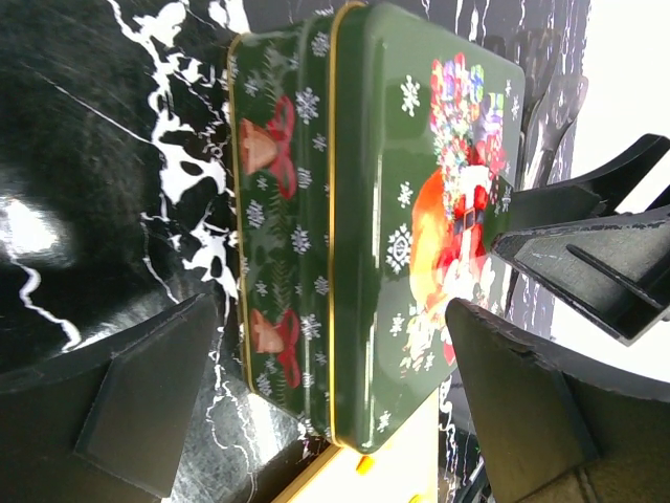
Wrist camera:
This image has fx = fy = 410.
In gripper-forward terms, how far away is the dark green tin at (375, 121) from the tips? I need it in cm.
Close to 3.2 centimetres.
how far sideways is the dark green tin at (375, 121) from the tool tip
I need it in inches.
Should be 0.5 inches right.
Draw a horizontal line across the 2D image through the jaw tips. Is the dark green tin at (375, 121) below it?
No.
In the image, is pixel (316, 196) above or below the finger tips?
Pixel (316, 196) appears above the finger tips in the image.
